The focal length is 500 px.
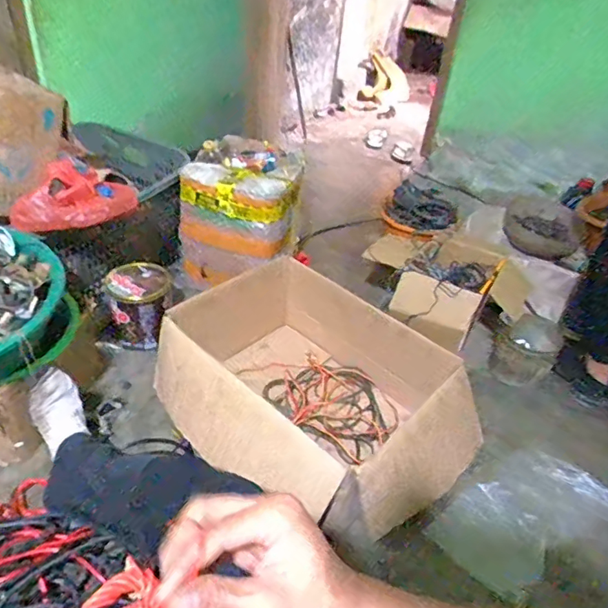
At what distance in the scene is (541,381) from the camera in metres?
1.092

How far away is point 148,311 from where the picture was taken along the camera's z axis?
1156mm

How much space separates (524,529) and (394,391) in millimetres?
354

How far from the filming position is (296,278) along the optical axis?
1.147 meters

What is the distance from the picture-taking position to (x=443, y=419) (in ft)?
3.047

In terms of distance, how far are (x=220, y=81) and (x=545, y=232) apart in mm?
1143

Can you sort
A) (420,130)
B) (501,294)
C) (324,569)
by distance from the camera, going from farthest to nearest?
(420,130) → (501,294) → (324,569)

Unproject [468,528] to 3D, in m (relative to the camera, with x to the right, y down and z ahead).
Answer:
(0.298, 0.406, 0.911)

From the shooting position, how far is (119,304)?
115.5 centimetres

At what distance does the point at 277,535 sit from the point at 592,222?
1.385 meters

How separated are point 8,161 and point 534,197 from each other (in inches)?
66.39

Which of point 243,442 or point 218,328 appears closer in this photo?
point 243,442

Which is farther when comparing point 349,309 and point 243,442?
point 349,309

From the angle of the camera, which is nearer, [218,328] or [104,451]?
[104,451]

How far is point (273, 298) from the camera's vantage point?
1207 mm

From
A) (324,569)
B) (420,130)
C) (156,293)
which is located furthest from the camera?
(420,130)

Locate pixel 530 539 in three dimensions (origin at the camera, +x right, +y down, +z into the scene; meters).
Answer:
(0.406, 0.422, 0.902)

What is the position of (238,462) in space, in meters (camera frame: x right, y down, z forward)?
(-0.107, 0.259, 0.828)

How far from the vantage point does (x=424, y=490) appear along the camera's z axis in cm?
90.4

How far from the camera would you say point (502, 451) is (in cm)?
99.9

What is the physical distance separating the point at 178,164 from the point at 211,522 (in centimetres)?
121.6

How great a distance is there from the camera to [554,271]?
4.320 ft

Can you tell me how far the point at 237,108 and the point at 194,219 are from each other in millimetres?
616
